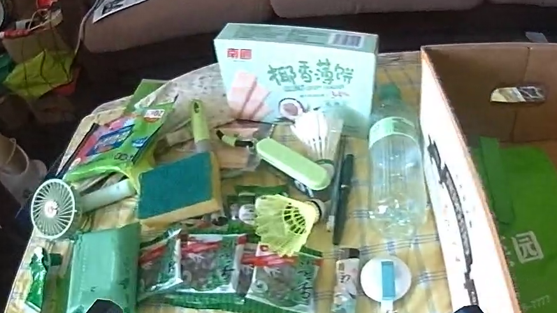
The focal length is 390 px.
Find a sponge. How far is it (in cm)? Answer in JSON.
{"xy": [179, 188], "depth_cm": 44.5}
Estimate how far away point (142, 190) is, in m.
0.459
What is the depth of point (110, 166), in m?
0.490
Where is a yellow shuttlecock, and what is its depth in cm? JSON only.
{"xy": [287, 220], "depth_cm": 41.5}
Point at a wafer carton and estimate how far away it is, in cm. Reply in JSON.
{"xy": [297, 73], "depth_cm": 46.8}
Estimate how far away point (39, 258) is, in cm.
43.5
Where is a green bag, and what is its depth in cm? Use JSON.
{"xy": [552, 252], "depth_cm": 35.1}
